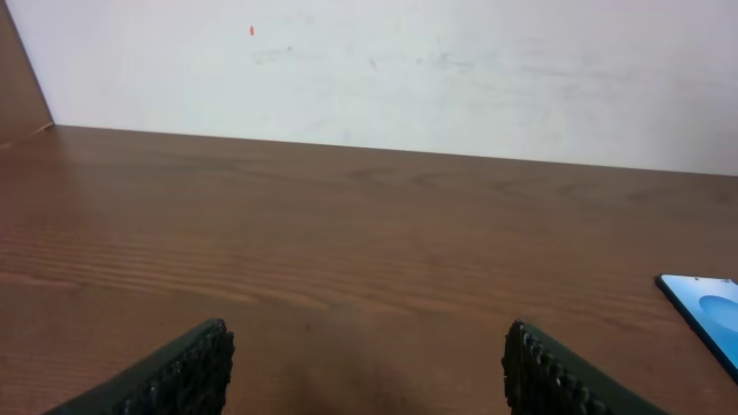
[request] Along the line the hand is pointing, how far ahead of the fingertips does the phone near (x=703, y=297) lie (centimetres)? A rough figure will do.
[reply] In the pointing direction, the distance still to close between the jaws and the phone near (x=703, y=297) is 20 cm.
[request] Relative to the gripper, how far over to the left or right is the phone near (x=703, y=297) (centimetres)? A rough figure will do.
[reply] The lateral move that lines the hand up with the phone near (x=703, y=297) is 31 cm to the right.
